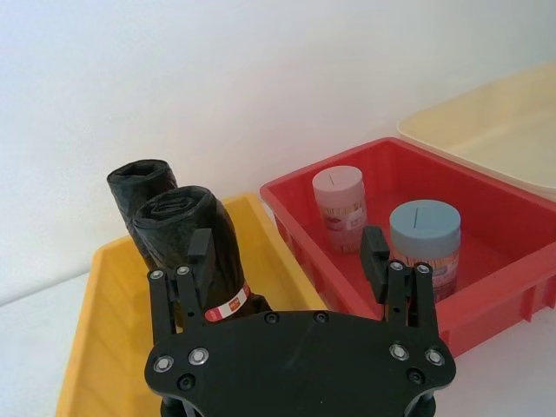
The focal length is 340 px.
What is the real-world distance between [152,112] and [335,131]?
0.264 m

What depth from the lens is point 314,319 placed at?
0.116m

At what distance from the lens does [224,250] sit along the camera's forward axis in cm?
20.7

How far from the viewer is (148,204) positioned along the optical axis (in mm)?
209

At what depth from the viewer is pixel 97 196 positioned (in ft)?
1.325

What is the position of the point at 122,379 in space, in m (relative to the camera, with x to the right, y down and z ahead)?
(-0.134, 0.147, 0.293)

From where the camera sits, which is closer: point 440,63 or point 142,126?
point 142,126

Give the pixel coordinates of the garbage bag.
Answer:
(193, 239)

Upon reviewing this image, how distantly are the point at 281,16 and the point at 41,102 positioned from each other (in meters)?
0.288

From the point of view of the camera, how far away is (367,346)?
0.349ft

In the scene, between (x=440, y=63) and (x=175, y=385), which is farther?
(x=440, y=63)

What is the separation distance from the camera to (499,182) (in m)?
0.306

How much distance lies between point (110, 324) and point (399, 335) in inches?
11.66

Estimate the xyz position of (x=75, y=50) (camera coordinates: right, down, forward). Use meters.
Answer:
(-0.205, -0.161, 0.343)

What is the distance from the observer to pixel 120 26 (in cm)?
34.9

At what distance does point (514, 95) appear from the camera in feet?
1.700

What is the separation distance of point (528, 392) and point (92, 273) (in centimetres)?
38.1
